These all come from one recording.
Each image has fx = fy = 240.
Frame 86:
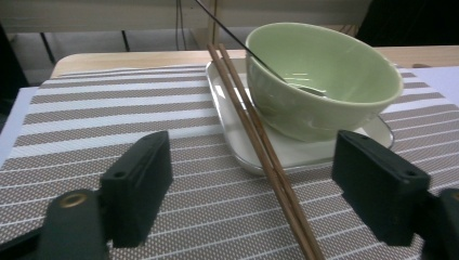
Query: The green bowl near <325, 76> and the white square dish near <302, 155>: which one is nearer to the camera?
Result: The white square dish.
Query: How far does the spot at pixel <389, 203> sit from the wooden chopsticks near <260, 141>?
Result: 4.5 inches.
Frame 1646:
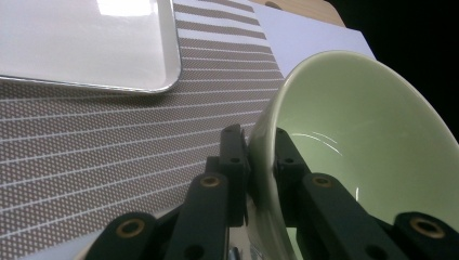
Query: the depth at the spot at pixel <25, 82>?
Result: 5.8 inches.
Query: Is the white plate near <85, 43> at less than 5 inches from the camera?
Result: No.
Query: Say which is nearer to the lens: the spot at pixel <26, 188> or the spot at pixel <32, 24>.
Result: The spot at pixel <26, 188>.
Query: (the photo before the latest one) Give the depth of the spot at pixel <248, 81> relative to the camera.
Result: 7.6 inches.
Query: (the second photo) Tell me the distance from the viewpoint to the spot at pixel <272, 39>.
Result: 12.6 inches.
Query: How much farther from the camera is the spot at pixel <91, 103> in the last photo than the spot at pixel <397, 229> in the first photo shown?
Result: 3.7 inches.
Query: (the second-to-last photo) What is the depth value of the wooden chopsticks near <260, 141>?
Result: 7.1 inches.
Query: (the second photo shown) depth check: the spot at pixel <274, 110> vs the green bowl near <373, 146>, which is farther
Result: The green bowl near <373, 146>.
